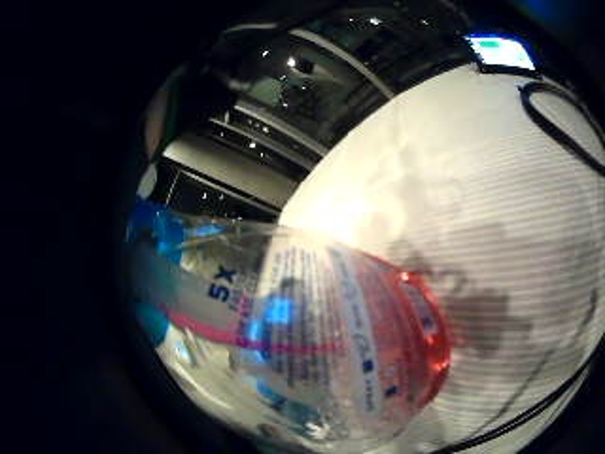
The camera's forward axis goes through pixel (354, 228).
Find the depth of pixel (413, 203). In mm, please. 152 millimetres.
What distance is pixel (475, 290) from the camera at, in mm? 82 millimetres.
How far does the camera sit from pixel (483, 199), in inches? 4 inches.
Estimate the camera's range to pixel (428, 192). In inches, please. 6 inches.
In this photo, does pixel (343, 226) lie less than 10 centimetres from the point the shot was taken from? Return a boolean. False
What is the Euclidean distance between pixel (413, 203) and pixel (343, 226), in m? 0.11 metres.
